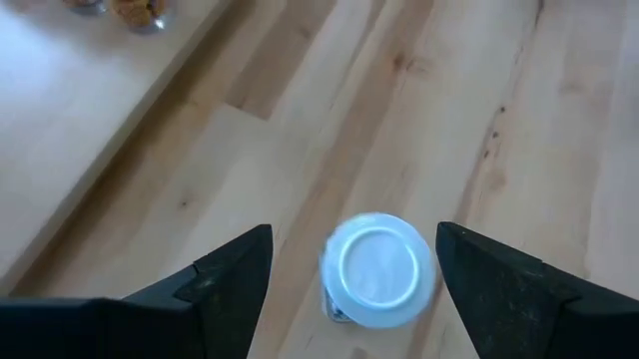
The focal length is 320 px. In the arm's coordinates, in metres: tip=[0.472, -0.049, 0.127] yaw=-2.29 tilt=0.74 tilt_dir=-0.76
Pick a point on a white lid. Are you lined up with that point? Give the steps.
White lid: at (377, 268)
Where the gripper would land if lowered vertically: (345, 250)
Error right in the image ≈ 0.013 m
Error up in the image ≈ -0.007 m
Image right, in the arm's axes = (cos(yaw), sin(yaw)) = (cos(-2.29), sin(-2.29)) = (-0.659, -0.752)
Image up, in the arm's axes = (-sin(yaw), cos(yaw)) = (0.752, -0.659)
Move = error right * image right + error up * image up = 0.013 * (-0.659, -0.752) + (-0.007) * (0.752, -0.659) = (-0.014, -0.005) m
Target = tip + move = (0.472, -0.049) + (-0.014, -0.005) = (0.458, -0.054) m
Distance to move = sqrt((-0.014)^2 + (-0.005)^2) = 0.015 m
Lined up (within 0.02 m)? 0.015 < 0.02, so yes
